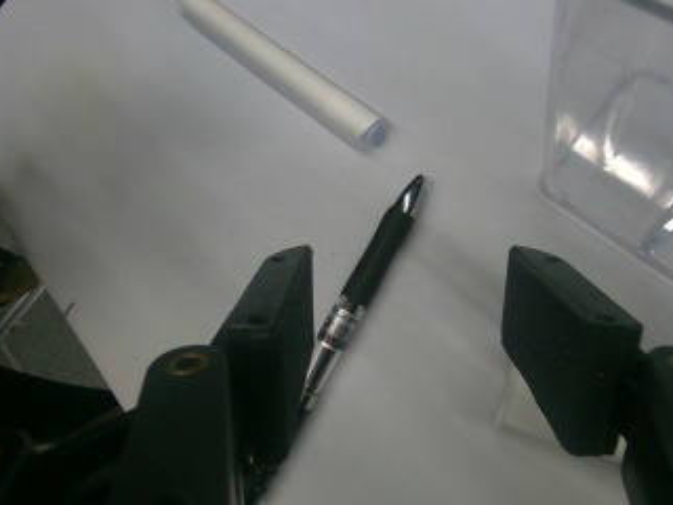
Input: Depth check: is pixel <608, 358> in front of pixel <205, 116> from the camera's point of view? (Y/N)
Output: Y
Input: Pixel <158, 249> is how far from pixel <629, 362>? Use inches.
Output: Around 8.0 inches.
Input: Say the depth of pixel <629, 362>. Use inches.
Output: It's roughly 2.3 inches from the lens.
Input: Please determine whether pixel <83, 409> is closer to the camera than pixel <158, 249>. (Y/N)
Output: N
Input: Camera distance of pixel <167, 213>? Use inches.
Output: Close to 8.8 inches.
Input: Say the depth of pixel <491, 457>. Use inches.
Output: Estimated at 5.9 inches.
